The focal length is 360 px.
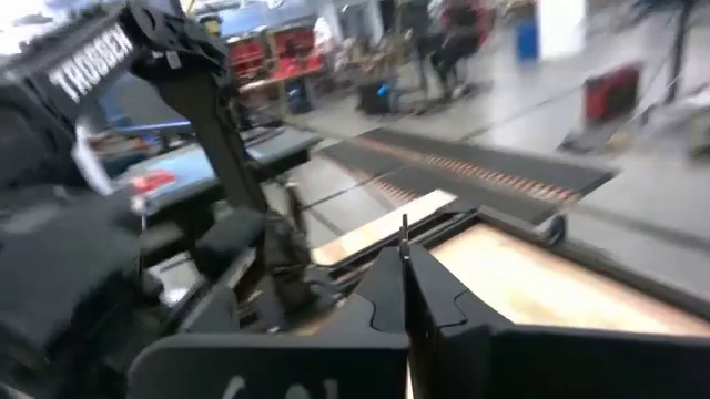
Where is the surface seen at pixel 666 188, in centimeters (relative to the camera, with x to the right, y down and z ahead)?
(189.5, -8.8, 219.8)

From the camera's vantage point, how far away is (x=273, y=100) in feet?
16.484

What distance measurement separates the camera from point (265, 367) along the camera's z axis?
0.034 meters

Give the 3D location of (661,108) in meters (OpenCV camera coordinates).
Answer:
(2.745, -0.866, 3.231)

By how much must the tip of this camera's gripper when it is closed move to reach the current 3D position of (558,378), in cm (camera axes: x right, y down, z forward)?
(0.9, -0.2, -7.5)

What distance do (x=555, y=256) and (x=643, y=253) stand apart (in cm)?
165.6

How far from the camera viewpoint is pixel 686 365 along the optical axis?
3.4 cm

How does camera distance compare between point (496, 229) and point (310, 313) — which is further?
point (496, 229)

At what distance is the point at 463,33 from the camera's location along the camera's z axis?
475.0 cm

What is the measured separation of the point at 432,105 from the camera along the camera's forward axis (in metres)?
5.118

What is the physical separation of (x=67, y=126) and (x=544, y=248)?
2.008 ft

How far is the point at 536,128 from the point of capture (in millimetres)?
3516

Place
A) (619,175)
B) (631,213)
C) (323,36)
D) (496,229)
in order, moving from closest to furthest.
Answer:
(496,229)
(631,213)
(619,175)
(323,36)

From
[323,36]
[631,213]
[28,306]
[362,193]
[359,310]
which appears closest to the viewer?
[359,310]

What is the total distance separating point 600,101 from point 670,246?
1855mm

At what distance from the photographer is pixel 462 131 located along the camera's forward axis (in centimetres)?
396.7

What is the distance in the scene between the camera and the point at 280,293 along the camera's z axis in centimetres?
55.1

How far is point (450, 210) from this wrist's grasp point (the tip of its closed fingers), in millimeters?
642

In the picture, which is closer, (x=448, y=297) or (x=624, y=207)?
(x=448, y=297)

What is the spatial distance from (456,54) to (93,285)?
5329mm

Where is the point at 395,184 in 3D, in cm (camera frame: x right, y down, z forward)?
(31.5, -16.5, 319.7)

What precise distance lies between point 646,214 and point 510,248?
198.8 cm

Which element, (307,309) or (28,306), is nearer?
(28,306)

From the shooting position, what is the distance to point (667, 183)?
224.1 centimetres

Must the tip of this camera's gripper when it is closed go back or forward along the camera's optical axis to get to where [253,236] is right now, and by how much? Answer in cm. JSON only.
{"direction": "forward", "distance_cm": 11.5}

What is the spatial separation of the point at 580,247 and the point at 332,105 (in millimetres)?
5021

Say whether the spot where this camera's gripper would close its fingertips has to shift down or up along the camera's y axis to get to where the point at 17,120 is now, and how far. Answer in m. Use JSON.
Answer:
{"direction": "up", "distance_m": 0.064}
